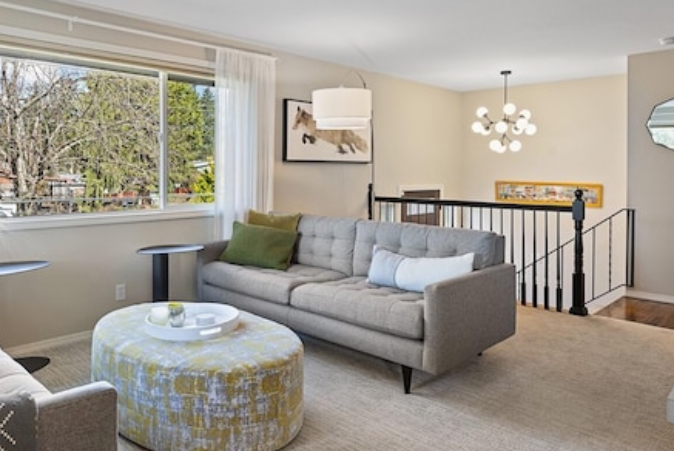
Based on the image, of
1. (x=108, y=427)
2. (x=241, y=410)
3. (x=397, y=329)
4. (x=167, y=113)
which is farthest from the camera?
(x=167, y=113)

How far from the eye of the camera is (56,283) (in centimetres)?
358

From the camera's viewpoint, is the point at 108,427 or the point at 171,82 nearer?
the point at 108,427

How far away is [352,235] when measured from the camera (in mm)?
3923

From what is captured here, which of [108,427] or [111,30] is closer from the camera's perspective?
[108,427]

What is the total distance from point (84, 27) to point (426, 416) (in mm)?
3447

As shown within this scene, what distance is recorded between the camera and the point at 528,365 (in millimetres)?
3353

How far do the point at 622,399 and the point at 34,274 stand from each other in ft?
12.2

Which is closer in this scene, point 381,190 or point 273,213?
point 273,213

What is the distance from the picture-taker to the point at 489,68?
5928 millimetres

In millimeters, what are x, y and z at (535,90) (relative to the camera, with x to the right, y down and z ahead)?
(2683, -1839, 7002)

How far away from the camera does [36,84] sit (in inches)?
138

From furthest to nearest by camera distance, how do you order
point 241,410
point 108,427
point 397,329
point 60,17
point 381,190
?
point 381,190, point 60,17, point 397,329, point 241,410, point 108,427

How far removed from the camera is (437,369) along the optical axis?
2778 mm

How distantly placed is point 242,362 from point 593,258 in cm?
532

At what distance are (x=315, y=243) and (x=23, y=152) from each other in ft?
7.28

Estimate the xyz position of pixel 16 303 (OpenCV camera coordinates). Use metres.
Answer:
(-2.17, 0.52, 3.40)

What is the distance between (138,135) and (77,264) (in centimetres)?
113

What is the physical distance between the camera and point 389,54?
5172 mm

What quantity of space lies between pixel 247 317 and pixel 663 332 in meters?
3.25

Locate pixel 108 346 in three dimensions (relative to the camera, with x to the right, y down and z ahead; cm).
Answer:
(-106, 56, 236)

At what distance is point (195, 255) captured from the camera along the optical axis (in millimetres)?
4375

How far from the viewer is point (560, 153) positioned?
22.5 feet
